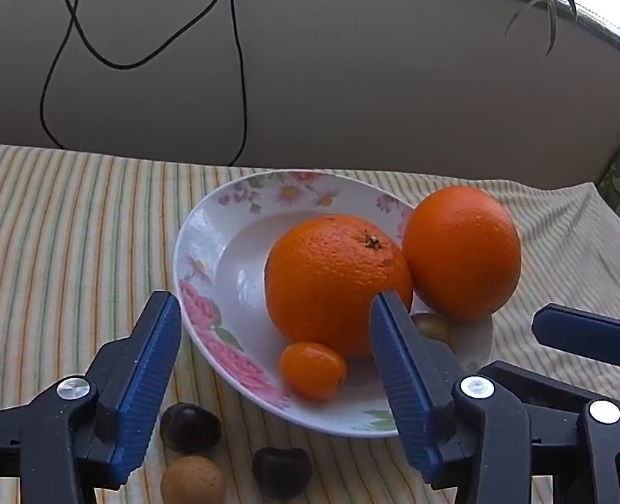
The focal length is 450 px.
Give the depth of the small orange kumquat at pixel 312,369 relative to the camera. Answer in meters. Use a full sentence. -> Seen from the camera, the small orange kumquat at pixel 312,369 lies at a depth of 0.178 meters.
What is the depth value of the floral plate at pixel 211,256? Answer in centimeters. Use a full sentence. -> The range from the camera to the floral plate at pixel 211,256 is 22.7 centimeters.
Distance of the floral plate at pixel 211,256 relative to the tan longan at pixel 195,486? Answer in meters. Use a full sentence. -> Measured in 3D, the distance from the tan longan at pixel 195,486 to the floral plate at pixel 211,256 is 0.118 meters.
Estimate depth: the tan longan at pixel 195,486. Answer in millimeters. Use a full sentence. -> The camera is separated from the tan longan at pixel 195,486 by 145 millimeters.
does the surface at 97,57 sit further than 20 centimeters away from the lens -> Yes
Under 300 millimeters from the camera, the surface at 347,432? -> Yes
